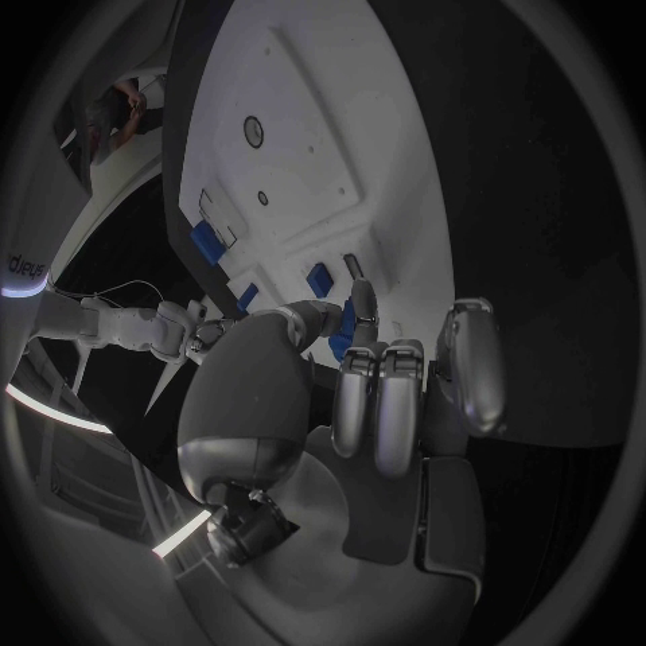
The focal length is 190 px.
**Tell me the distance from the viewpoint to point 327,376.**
43.9 centimetres.

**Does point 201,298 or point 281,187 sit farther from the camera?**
Point 201,298.

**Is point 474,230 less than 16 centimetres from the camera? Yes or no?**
Yes.

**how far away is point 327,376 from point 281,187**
36.2 centimetres.

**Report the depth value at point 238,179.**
14.9 centimetres.

